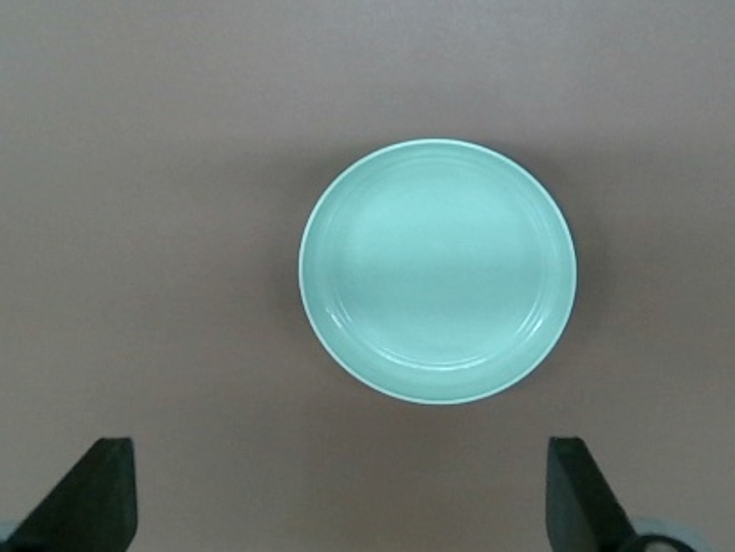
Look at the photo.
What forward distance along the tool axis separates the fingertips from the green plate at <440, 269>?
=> 357 mm.
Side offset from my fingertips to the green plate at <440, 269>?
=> Right: 49 mm.
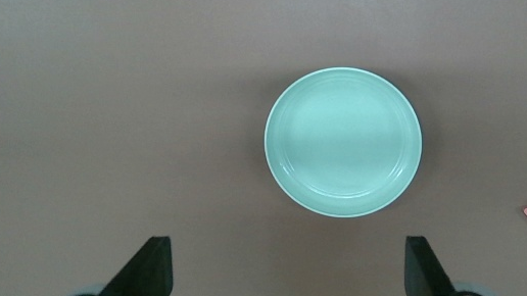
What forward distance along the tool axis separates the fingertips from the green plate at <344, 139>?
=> 357 mm.
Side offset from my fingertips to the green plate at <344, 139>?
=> Right: 49 mm.
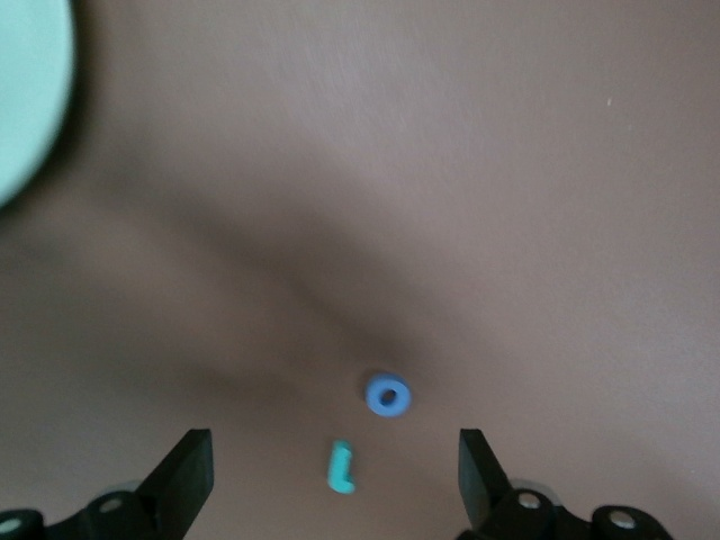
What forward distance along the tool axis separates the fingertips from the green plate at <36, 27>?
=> 38 mm.
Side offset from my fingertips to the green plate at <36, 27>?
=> Left: 131 mm.
